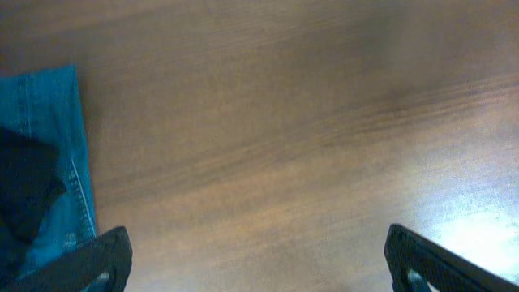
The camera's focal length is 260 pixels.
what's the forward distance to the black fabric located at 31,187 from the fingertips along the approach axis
6.5 in forward.
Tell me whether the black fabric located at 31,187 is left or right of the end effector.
Easy: left.
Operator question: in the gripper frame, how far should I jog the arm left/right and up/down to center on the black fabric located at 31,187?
Move 9.9 in left and 3.7 in down.
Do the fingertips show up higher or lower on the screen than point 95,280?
The fingertips are higher in the 2D image.
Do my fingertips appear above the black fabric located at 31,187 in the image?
No.
